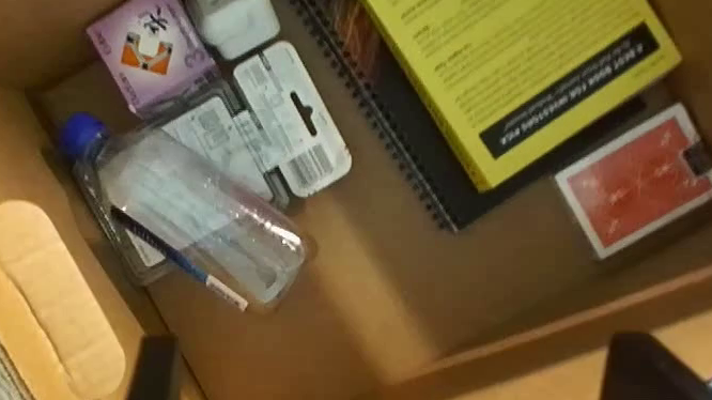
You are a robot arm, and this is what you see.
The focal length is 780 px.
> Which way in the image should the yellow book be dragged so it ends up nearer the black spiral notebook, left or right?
Left
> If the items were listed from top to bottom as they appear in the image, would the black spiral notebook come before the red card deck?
Yes
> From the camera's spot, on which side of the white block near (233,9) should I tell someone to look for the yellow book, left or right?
Right
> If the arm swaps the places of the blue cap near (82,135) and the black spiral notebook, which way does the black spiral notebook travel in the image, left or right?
Left
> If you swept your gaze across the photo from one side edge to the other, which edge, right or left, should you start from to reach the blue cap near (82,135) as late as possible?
Right
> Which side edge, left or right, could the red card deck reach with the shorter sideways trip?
Right
